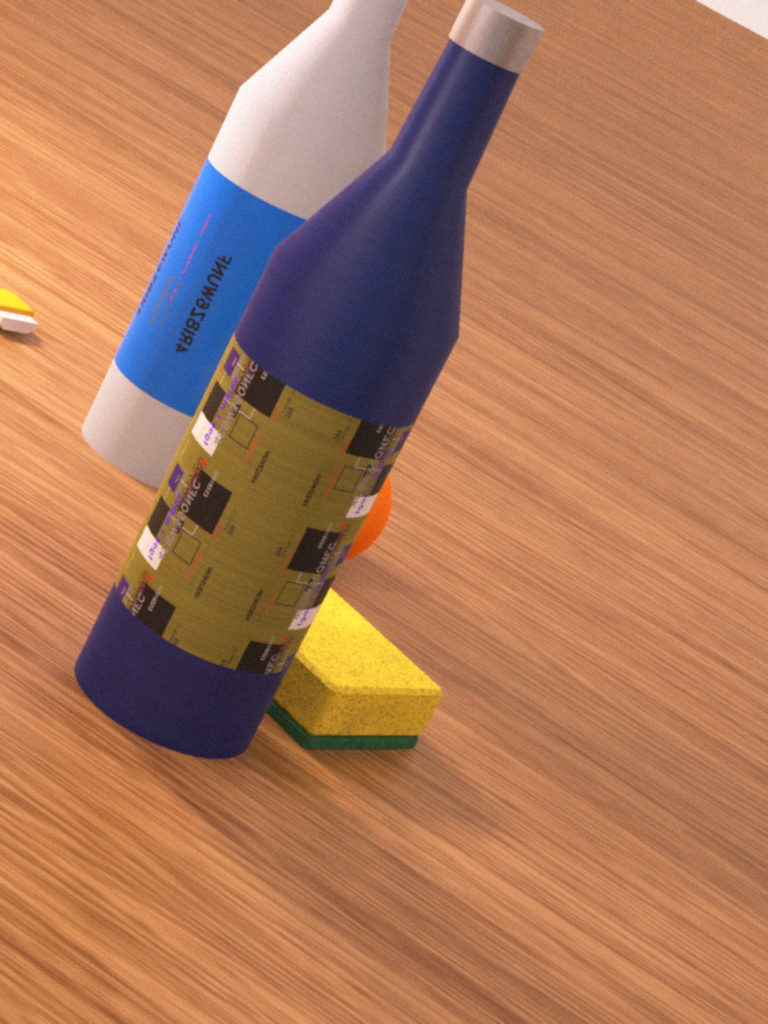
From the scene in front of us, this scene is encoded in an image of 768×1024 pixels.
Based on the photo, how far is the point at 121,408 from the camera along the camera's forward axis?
1.179 m

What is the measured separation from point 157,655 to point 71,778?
0.221ft

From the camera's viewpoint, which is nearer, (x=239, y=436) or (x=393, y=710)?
(x=239, y=436)

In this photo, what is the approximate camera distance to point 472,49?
871 millimetres

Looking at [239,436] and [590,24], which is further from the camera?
[590,24]

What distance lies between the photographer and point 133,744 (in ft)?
3.041

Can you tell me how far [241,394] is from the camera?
2.956 feet

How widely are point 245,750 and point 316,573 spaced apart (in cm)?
8.7

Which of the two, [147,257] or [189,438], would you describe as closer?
[189,438]

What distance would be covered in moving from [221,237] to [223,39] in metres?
1.254

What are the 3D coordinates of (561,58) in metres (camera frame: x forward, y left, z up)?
(3.453, -0.250, 0.638)

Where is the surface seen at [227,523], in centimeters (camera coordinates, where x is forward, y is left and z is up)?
(90.8, 5.8, -0.4)

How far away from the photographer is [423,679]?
3.396ft

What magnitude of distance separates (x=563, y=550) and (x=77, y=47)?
81.6 cm

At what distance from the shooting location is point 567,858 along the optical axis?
3.337 ft

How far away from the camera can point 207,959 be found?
811mm

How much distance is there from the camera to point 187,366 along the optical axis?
1.162m
